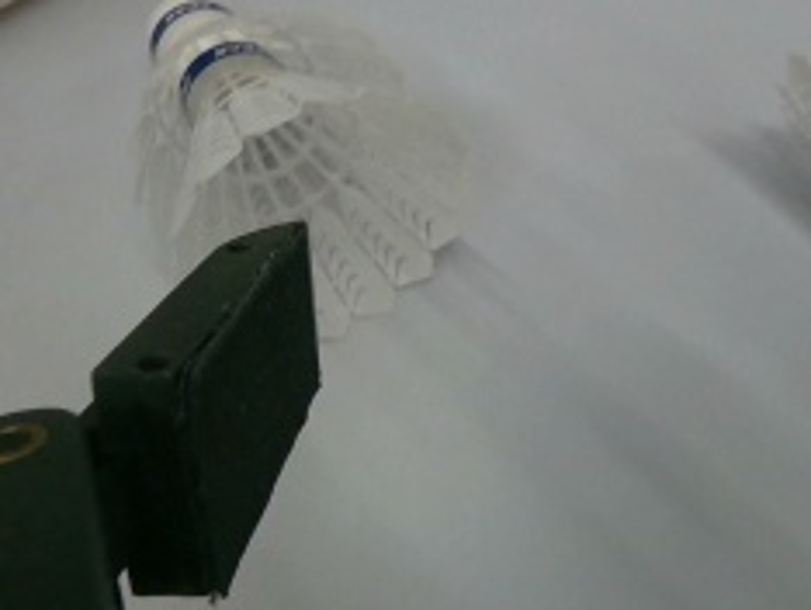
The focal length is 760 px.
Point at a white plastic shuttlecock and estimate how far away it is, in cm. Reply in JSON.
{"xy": [330, 126], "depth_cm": 20.3}
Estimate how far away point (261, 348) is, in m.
0.081
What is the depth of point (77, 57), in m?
0.223
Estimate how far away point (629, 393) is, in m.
0.164
